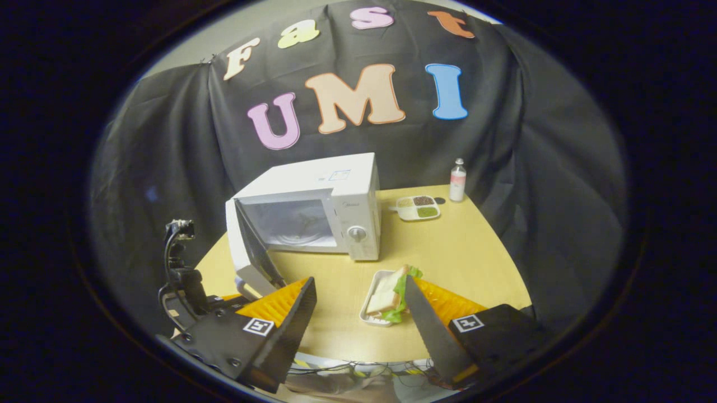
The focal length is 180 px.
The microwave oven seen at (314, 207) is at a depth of 718 mm.
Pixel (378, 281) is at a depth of 408 mm.
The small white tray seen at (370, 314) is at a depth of 308 mm.
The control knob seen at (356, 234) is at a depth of 425 mm.
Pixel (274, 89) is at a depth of 596 mm.
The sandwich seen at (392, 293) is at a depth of 286 mm.
